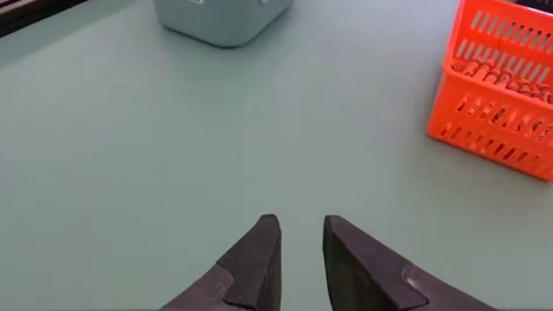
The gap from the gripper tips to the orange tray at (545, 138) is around 8.2 inches.
